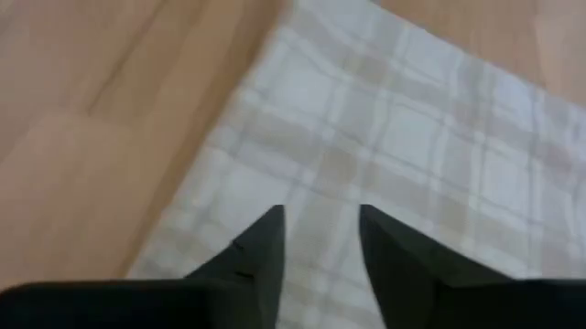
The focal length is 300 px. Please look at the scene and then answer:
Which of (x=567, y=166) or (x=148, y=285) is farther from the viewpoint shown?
(x=567, y=166)

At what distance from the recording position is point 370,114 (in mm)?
192

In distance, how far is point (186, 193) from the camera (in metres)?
0.15

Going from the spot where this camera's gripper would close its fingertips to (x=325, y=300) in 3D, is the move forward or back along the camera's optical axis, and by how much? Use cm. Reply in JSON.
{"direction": "forward", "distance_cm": 3.6}

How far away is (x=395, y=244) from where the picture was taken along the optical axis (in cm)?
7.6

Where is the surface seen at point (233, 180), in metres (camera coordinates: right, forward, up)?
(-0.032, 0.155, -0.007)

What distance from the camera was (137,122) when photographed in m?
0.16

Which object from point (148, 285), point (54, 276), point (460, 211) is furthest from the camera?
point (460, 211)

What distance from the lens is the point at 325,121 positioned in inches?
7.13

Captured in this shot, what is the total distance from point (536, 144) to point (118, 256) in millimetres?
281

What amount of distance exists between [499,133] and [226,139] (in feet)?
0.64

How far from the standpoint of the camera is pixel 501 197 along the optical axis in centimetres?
19.4

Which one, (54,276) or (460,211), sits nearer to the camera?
(54,276)

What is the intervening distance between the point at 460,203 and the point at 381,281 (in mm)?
126

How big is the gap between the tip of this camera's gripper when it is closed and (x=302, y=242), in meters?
0.05

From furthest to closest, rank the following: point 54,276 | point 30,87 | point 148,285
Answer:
point 30,87
point 54,276
point 148,285

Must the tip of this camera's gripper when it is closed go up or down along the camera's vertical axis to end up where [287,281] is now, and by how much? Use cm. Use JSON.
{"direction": "down", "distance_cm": 3.8}

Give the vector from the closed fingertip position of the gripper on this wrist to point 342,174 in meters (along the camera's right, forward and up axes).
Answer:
(0.017, 0.062, 0.014)

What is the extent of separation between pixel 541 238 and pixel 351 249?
0.13 meters

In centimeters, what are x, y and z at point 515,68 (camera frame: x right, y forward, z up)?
(18.7, 25.0, 8.3)

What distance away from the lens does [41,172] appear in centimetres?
13.9

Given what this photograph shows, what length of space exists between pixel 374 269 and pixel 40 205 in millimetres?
147

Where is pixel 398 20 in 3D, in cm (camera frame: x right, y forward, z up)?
(8.2, 23.4, 11.6)

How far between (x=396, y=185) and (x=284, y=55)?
0.11 meters

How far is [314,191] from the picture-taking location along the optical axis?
0.535 ft

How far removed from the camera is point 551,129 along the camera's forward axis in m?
0.23

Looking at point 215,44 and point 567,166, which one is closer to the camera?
point 215,44
